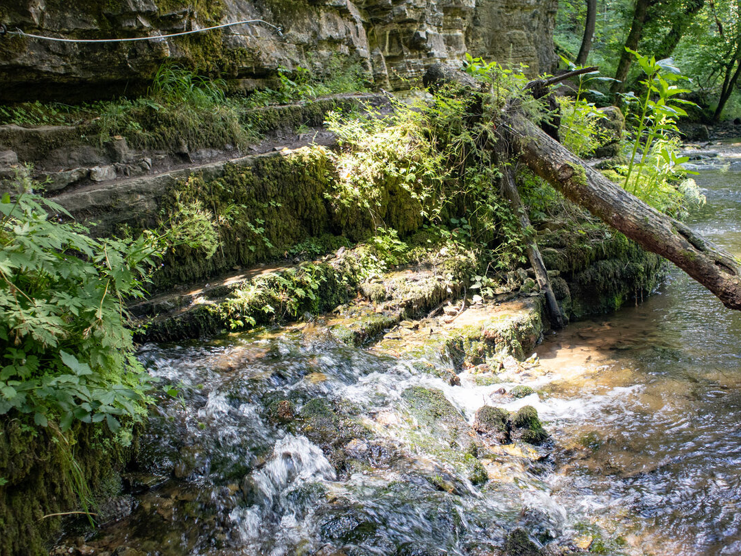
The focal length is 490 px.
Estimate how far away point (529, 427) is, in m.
3.60
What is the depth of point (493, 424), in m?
3.60
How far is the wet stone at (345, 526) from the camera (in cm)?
250.2
